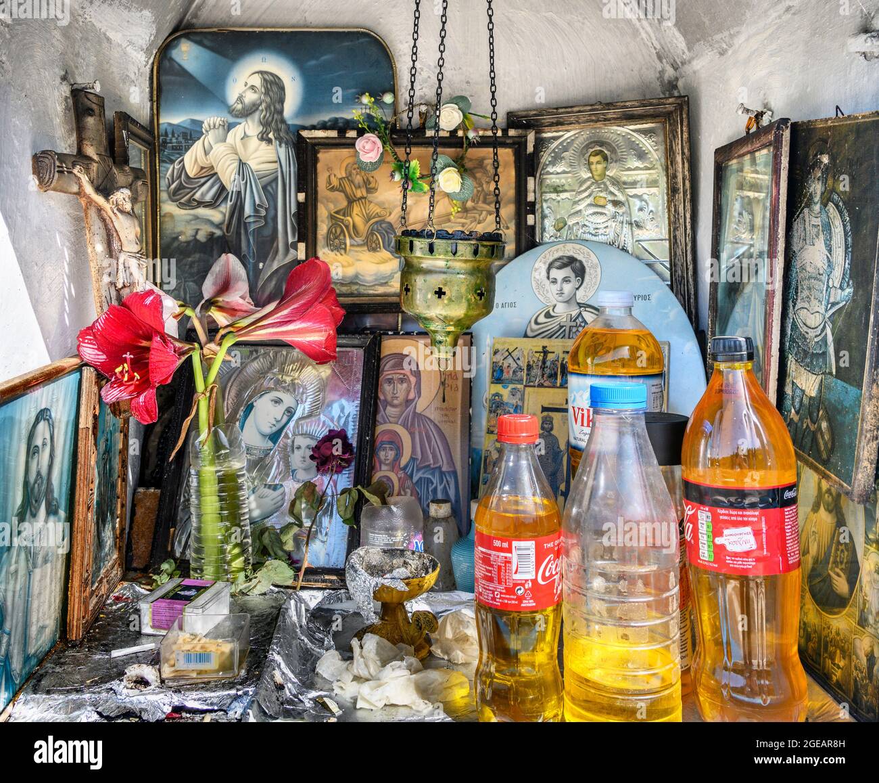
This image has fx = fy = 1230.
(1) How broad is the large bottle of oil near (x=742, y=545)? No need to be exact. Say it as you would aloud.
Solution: Nine centimetres
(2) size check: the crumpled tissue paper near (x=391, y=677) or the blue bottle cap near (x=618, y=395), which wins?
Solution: The crumpled tissue paper
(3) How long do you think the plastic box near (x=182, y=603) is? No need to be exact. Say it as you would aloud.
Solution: Eight centimetres
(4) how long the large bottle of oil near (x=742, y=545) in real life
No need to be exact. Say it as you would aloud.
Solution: Twenty-nine centimetres
